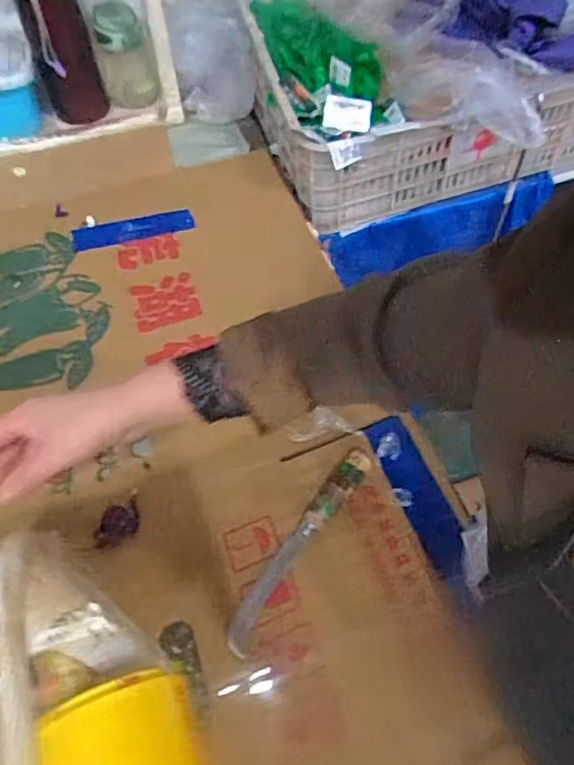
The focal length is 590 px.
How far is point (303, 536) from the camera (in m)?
0.544
